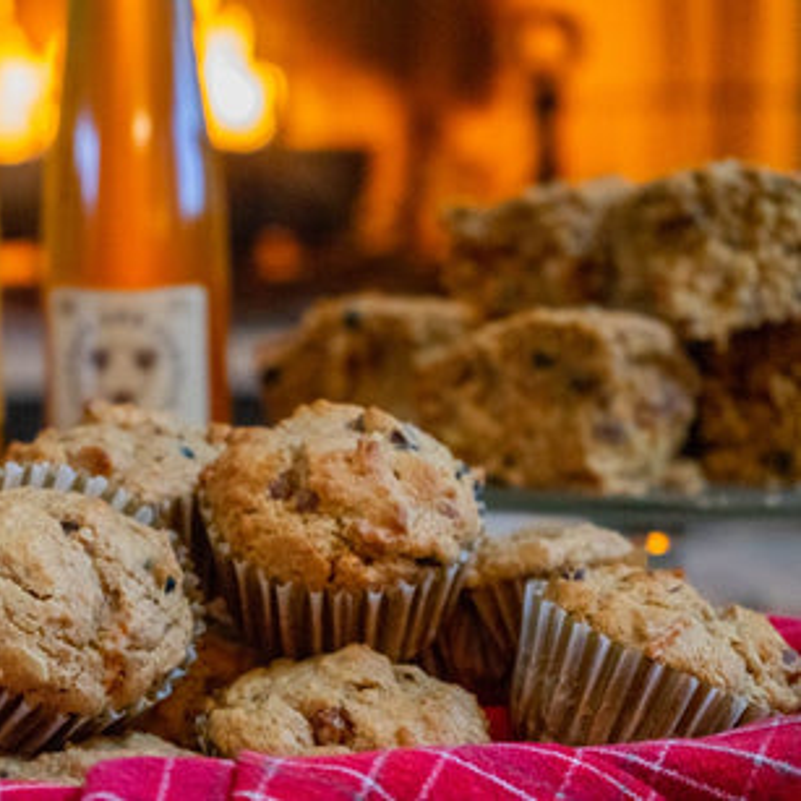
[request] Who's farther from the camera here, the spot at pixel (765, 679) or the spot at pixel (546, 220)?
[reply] the spot at pixel (546, 220)
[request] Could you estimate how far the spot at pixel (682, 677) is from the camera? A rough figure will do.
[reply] about 52 cm
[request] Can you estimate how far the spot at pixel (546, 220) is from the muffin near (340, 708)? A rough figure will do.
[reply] about 32 cm
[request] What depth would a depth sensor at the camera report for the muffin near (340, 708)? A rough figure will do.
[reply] about 52 cm
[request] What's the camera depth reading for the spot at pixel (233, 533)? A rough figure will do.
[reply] about 56 cm
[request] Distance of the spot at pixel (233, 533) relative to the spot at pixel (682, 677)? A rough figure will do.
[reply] about 11 cm
